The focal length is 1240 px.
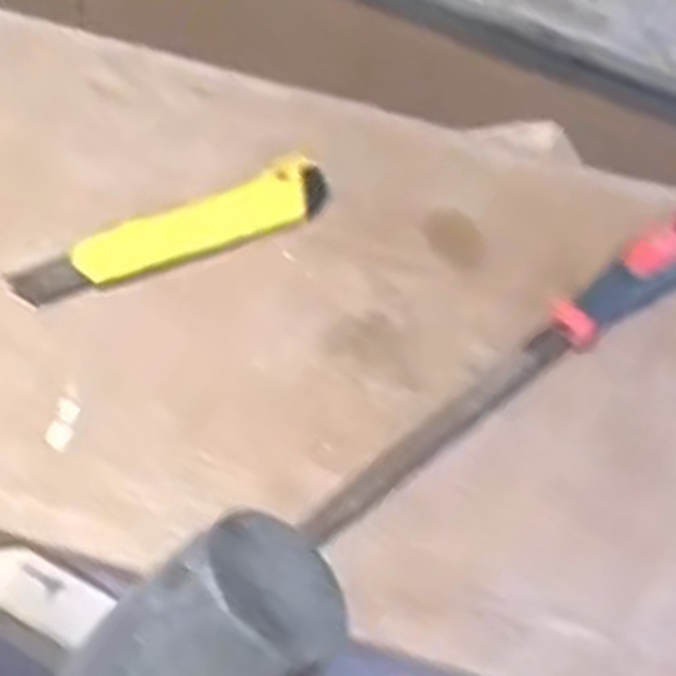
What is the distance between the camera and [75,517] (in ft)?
1.956

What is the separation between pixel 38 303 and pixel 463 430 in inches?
9.10

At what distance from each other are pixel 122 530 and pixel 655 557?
0.853ft

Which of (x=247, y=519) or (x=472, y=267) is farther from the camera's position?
(x=472, y=267)

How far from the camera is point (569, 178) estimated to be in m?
0.747

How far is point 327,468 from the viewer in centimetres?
62.5

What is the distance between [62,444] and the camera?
24.36 inches

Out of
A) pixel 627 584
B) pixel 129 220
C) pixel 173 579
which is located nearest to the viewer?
pixel 173 579

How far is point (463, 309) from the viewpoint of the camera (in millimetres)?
693

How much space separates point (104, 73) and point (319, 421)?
26.4 cm

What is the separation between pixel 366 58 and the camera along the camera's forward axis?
0.950m

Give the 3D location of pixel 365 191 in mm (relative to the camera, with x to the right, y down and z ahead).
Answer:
(15, -84, 722)

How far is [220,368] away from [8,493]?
0.414 feet

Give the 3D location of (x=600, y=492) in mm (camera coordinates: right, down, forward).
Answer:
(131, 77, 636)

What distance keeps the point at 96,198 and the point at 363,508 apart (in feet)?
0.766

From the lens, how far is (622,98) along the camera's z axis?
87.5 centimetres

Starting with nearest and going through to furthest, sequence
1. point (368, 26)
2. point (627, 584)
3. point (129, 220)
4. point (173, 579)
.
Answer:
point (173, 579), point (627, 584), point (129, 220), point (368, 26)

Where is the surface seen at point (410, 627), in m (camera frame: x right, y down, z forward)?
(0.034, 0.136, 0.586)

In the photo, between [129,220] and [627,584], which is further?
[129,220]

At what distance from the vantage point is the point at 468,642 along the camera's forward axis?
586mm

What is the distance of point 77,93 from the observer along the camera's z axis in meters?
0.731

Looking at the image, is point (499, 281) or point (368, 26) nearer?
point (499, 281)

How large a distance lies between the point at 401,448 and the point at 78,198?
230 millimetres
